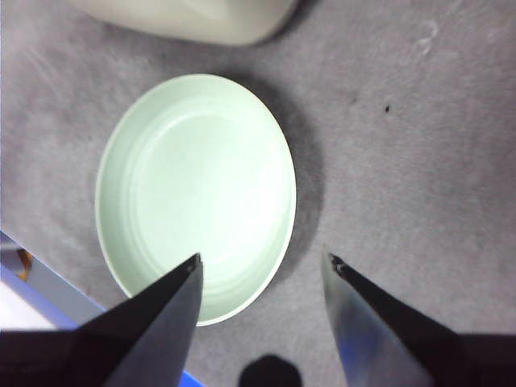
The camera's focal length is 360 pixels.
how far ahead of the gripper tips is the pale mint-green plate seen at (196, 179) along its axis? 0.191 metres
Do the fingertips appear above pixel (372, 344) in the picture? Yes
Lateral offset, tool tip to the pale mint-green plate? Left: 0.059 metres
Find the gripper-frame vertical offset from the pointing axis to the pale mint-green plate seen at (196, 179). Down: 0.030 metres
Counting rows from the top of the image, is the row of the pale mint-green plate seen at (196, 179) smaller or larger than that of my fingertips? Smaller
